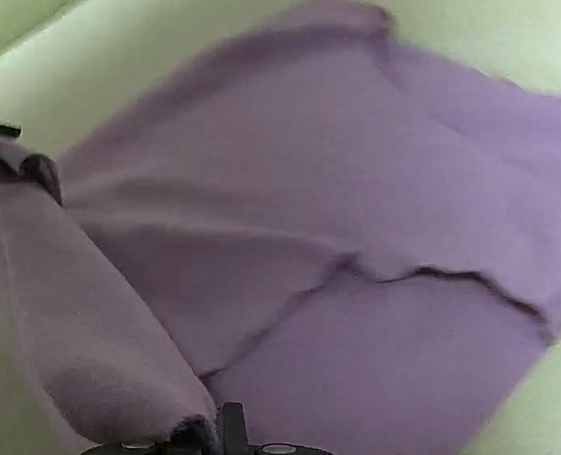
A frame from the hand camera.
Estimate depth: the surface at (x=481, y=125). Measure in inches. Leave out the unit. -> 11.5
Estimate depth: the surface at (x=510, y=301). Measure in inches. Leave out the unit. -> 9.1
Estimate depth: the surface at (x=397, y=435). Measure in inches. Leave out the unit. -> 8.3
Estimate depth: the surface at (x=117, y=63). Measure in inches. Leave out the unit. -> 18.7
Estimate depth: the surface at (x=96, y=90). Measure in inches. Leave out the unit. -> 18.0
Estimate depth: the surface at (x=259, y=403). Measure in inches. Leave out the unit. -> 9.3
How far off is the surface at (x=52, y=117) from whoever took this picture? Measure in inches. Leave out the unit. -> 18.1
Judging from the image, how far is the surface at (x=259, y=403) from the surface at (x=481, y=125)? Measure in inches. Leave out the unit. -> 6.8
